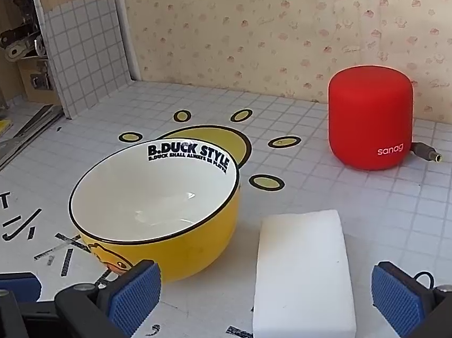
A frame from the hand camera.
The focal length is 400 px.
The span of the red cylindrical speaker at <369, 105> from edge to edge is 3 inches.
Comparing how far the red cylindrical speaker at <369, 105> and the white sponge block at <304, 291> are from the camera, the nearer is the white sponge block.
